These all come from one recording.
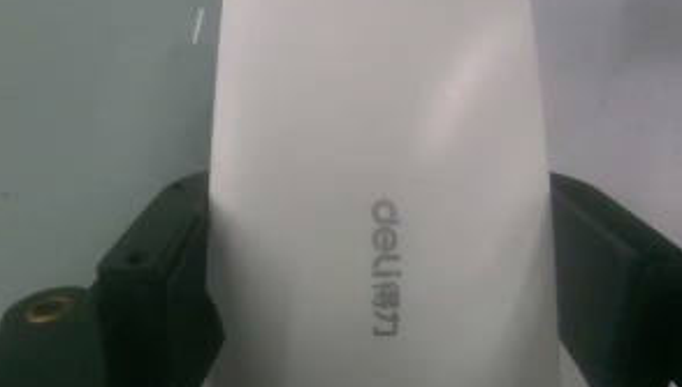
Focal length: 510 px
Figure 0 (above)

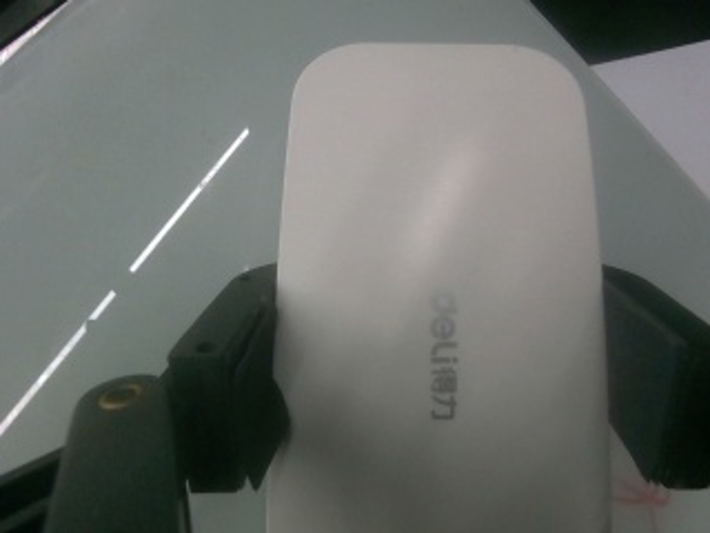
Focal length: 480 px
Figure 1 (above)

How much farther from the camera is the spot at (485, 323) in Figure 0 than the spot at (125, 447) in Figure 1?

1 in

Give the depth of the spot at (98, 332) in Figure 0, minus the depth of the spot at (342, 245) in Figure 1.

-1 in

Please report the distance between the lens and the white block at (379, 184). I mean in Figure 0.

3 in

